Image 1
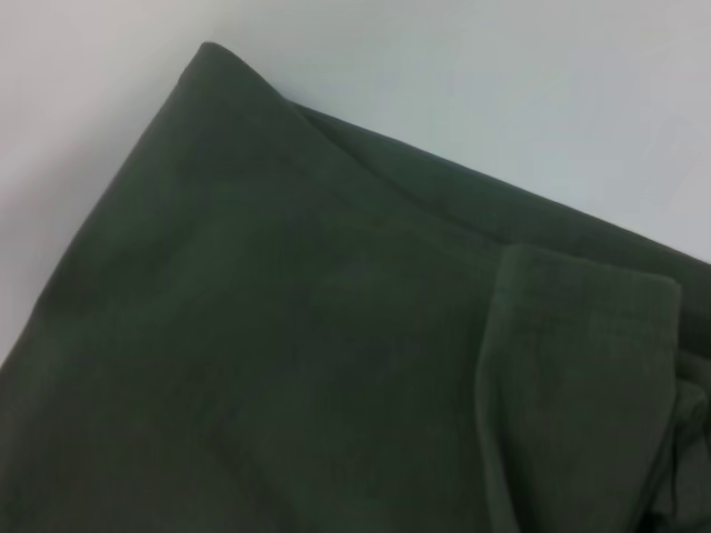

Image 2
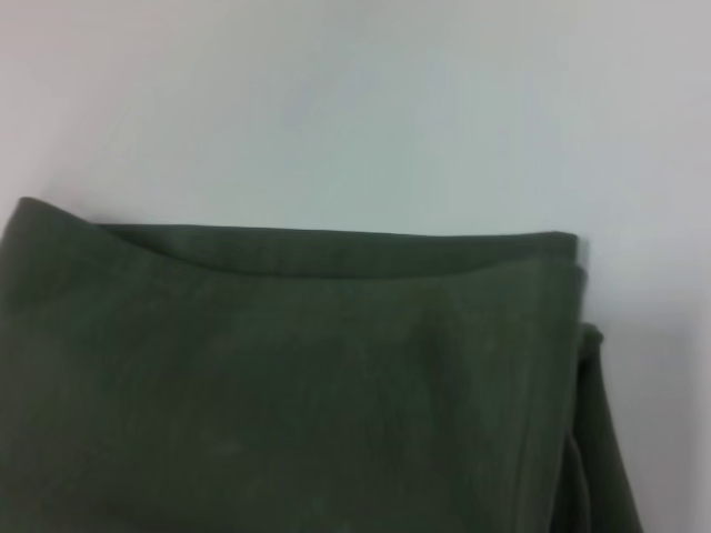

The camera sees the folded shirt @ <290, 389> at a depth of 0.275 metres.
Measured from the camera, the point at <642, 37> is 0.300 metres away.
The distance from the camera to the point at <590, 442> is 0.243 metres.
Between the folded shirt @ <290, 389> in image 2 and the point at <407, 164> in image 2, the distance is 0.112 metres.
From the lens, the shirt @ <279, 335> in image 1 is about 0.249 metres away.
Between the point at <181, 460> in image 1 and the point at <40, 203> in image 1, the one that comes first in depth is the point at <181, 460> in image 1.
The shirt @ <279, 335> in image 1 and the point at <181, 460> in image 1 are 0.055 metres apart.
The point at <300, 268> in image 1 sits 0.257 metres from the camera.
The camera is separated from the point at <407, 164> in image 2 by 0.304 metres.
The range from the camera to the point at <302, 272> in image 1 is 0.256 metres.
